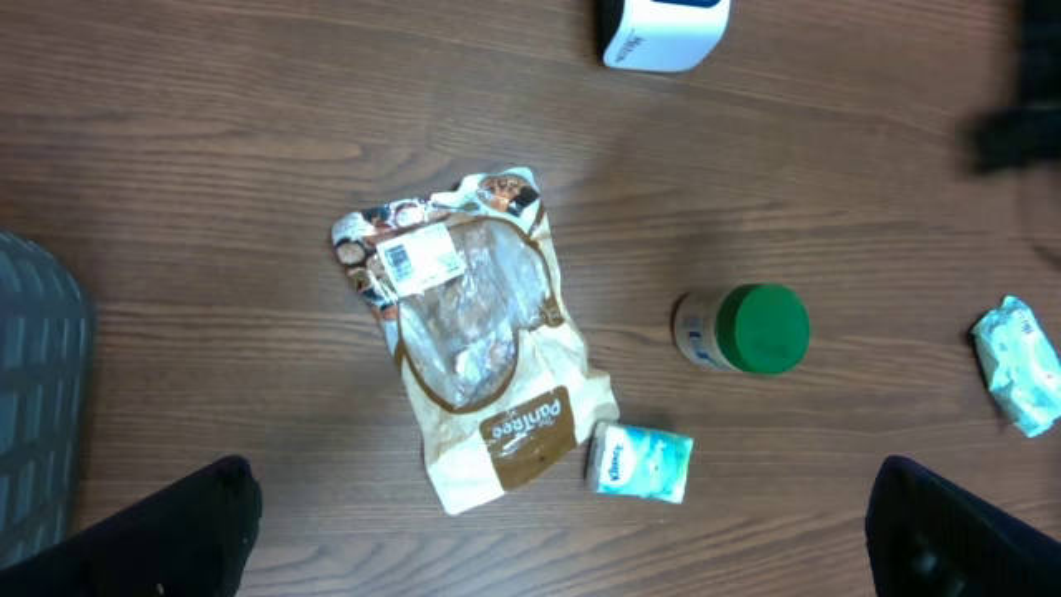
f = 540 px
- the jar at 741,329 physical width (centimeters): 6.0
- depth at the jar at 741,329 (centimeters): 37.4
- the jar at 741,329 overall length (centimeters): 10.0
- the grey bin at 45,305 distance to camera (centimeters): 25.3
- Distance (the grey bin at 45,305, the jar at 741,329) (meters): 0.396
